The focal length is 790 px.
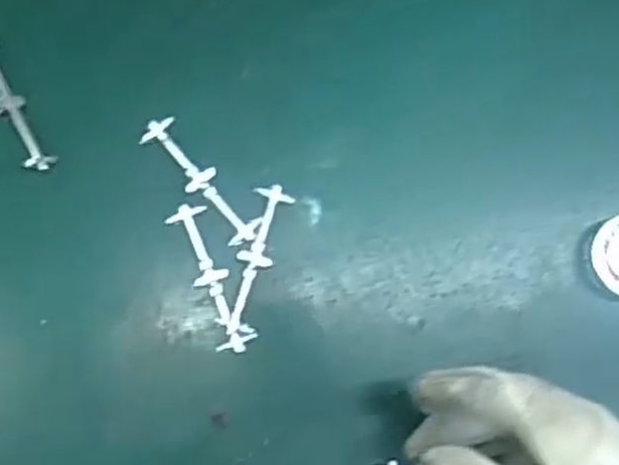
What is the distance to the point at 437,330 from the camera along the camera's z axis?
1.239 feet

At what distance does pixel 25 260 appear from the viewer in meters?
0.363

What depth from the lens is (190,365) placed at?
1.191ft

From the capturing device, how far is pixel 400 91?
1.289 feet

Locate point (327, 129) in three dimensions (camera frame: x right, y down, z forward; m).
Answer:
(0.008, -0.050, 0.386)

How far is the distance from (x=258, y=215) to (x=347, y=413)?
0.101 metres

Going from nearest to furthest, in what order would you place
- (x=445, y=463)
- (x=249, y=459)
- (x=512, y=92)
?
(x=445, y=463) < (x=249, y=459) < (x=512, y=92)

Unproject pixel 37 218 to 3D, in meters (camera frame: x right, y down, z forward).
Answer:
(-0.127, -0.007, 0.364)

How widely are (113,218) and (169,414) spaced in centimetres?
9.5

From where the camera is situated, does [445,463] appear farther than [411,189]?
No

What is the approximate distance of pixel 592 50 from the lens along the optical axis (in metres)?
0.402

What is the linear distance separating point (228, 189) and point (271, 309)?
0.060m

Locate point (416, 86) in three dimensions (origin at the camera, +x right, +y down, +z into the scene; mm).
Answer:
(52, -71, 394)

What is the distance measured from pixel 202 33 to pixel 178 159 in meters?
0.064

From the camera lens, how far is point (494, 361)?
37.6 cm

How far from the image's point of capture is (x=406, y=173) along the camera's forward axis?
390 mm

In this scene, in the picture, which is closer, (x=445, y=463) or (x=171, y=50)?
(x=445, y=463)

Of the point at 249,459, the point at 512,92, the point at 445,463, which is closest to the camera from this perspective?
the point at 445,463

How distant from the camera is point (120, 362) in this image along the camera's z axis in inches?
14.31

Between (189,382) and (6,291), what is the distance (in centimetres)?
9.6

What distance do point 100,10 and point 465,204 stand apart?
200 mm

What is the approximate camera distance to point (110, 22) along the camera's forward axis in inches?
15.02

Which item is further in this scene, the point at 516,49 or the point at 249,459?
the point at 516,49
